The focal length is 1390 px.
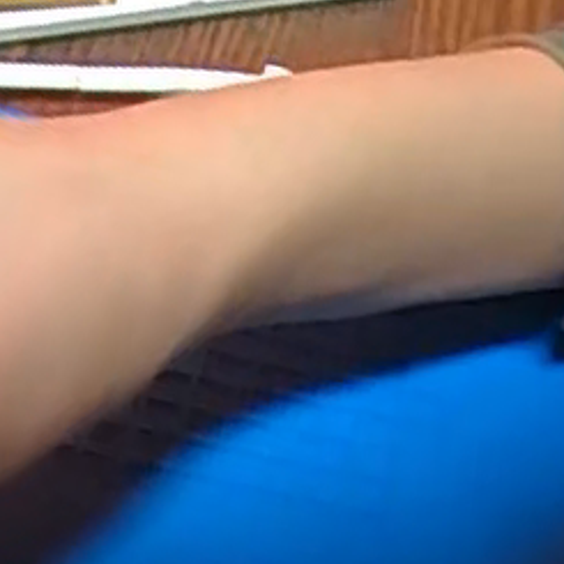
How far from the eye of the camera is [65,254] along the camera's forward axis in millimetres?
179

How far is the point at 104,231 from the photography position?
18.3cm

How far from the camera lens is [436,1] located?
1.251 feet

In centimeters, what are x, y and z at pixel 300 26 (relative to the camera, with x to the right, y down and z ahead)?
(0.4, -6.5, 36.7)

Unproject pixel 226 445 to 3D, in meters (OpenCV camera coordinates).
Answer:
(-0.010, 0.030, 0.252)

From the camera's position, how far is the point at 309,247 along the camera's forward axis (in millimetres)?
207

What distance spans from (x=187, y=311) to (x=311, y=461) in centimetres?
7.2

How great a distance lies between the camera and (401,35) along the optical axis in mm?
369

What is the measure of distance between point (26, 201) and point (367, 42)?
0.667 ft

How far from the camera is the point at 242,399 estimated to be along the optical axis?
261 millimetres

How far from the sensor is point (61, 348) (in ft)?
0.58

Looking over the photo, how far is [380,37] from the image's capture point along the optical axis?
1.210 ft

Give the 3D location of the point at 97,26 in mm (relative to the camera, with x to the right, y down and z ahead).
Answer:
(-46, -63, 351)

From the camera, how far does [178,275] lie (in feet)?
0.61

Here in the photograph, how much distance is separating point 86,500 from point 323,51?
166 millimetres

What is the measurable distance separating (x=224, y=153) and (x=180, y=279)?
23mm

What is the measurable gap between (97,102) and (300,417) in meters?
0.11
